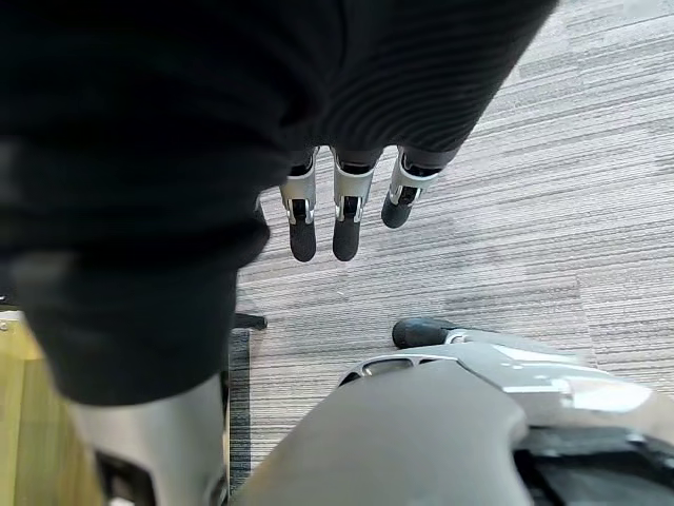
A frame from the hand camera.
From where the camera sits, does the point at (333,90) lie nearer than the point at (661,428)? Yes
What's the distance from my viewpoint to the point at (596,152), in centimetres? 49.6
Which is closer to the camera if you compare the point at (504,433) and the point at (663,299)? point at (504,433)
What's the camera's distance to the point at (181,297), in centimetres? 5.1
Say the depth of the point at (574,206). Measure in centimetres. 49.4
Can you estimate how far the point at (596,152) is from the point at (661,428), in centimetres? 54.3
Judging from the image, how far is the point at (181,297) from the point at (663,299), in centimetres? 62.3
